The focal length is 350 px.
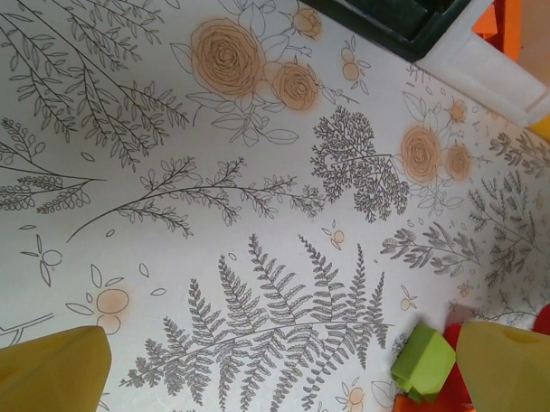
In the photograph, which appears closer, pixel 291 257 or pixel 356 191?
pixel 291 257

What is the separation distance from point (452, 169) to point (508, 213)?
0.081 metres

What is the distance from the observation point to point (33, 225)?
14.0 cm

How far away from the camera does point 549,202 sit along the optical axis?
0.327 meters

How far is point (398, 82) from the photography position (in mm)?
237

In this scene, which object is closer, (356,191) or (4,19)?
(4,19)

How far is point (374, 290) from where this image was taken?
223 mm

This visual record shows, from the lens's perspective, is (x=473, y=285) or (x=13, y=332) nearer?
(x=13, y=332)

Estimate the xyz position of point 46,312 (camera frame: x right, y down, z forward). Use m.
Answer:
(-0.093, 0.043, 0.141)

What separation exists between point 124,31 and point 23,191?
3.22 inches

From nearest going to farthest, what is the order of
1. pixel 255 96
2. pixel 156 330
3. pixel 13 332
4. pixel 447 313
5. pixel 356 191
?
pixel 13 332, pixel 156 330, pixel 255 96, pixel 356 191, pixel 447 313

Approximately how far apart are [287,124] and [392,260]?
0.370 feet

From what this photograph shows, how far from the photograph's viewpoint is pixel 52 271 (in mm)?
143

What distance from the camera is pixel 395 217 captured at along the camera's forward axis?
23.3cm

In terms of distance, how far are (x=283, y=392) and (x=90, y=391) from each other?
0.425 feet

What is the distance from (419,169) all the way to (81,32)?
211 mm

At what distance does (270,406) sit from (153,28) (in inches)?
7.85

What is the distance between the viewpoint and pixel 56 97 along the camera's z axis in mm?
145

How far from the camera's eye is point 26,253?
139mm

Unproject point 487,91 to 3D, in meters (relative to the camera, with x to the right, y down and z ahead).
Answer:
(0.140, -0.075, 0.231)

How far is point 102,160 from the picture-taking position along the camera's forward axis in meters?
0.152

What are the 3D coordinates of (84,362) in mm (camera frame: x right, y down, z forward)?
(-46, 38, 84)

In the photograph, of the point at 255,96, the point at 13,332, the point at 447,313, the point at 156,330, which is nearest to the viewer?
the point at 13,332
